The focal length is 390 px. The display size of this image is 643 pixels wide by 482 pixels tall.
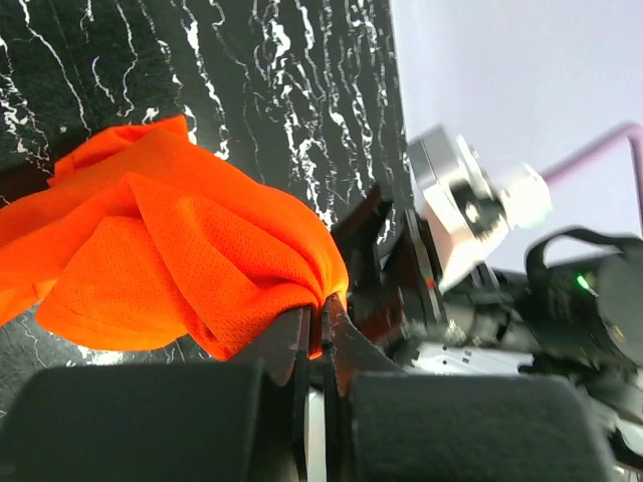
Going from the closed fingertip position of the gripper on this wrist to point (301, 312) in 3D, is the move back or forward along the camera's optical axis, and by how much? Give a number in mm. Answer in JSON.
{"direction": "back", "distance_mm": 35}

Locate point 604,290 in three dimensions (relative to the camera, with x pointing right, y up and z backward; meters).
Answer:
(0.136, -0.022, -0.187)

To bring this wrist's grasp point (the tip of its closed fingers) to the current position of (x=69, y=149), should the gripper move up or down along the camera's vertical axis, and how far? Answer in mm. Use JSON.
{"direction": "up", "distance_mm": 106}

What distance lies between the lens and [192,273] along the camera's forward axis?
130mm

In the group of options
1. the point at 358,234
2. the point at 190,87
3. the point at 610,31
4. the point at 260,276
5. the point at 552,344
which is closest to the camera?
the point at 260,276

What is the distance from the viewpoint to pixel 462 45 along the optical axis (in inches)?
25.45

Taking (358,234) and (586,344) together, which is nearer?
(586,344)

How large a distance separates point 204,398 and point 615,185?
722 mm

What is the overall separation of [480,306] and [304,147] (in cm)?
38.0

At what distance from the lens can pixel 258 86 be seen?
487 mm

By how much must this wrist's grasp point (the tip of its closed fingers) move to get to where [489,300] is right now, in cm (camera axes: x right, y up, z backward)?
(10.5, -1.6, -9.3)

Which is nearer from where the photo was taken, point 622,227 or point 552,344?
point 552,344

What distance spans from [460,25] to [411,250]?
57.5cm

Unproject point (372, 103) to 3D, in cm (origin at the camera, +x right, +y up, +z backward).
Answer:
(8.2, 23.4, -64.9)

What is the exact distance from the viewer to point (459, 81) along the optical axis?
67.0 centimetres

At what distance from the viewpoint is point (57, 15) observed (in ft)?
1.093

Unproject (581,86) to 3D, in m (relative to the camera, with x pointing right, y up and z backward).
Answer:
(0.379, 0.232, -0.568)

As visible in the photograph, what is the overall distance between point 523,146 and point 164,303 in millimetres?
664

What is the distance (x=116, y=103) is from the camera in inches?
14.70

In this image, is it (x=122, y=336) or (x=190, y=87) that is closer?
(x=122, y=336)

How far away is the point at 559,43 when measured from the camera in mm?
566

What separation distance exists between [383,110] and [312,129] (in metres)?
0.173

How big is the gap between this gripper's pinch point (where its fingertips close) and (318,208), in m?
0.447

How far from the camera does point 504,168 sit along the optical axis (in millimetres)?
682

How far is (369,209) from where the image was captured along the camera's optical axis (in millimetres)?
260

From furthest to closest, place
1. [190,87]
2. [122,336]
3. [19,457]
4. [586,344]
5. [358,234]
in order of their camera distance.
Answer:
[190,87]
[358,234]
[586,344]
[122,336]
[19,457]

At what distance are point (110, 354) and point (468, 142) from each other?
64.0 centimetres
